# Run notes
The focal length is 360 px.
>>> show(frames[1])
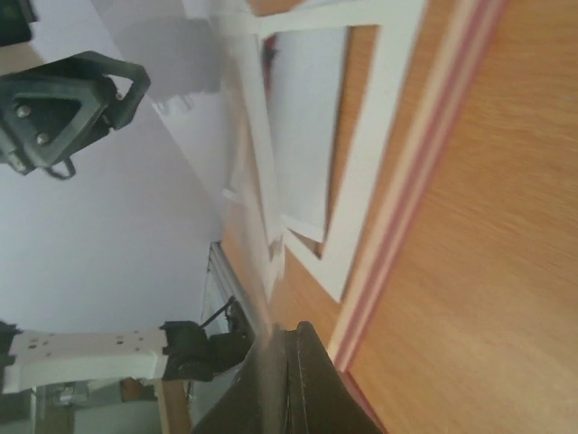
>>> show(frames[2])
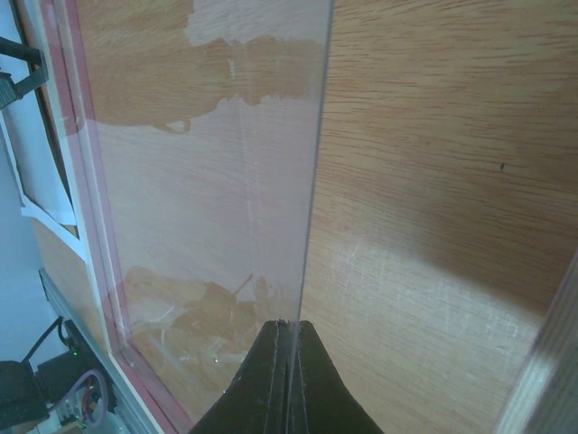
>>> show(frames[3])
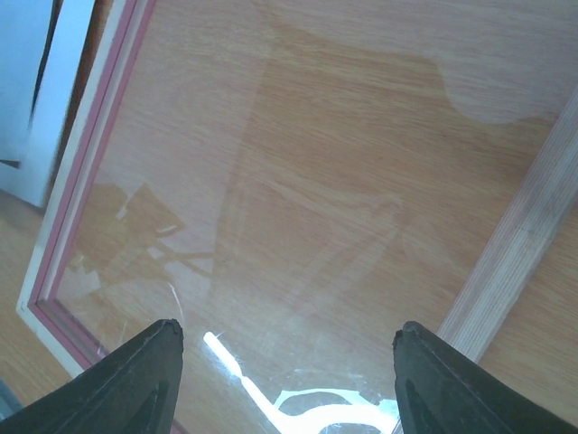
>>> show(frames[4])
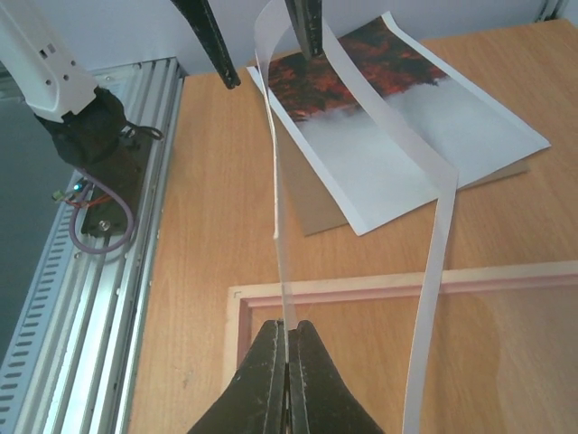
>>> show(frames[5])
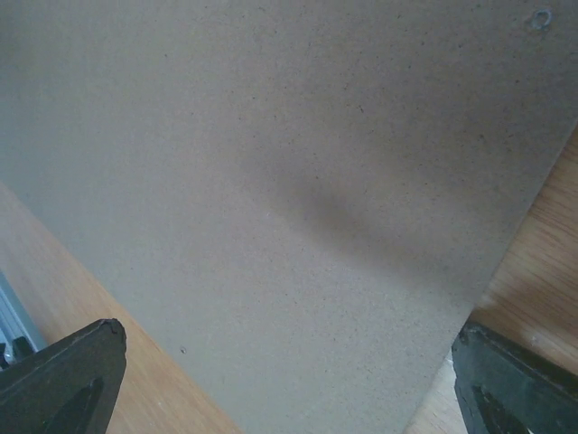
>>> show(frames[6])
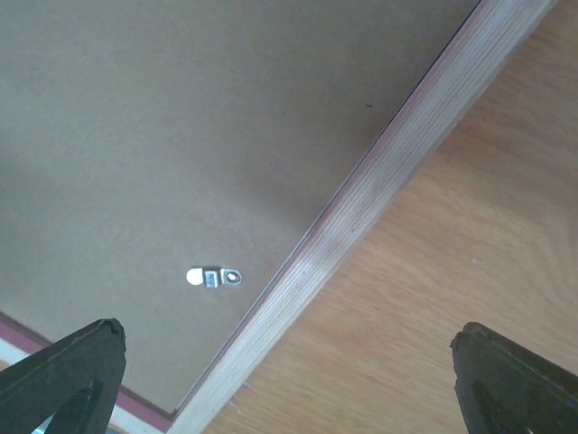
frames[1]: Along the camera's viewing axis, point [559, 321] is twenty centimetres out.
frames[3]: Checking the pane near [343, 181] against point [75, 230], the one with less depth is the pane near [343, 181].
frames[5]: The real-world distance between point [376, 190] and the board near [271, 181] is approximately four centimetres.
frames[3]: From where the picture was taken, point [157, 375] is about eight centimetres away.
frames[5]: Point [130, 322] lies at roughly twenty-two centimetres from the camera.
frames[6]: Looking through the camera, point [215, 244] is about sixteen centimetres away.
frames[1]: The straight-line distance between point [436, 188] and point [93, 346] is forty-nine centimetres.
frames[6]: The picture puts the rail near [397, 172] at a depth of thirteen centimetres.
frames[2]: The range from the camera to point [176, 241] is twenty-two centimetres.
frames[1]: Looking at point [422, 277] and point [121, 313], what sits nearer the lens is point [422, 277].
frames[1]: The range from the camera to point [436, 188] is twenty-seven centimetres.
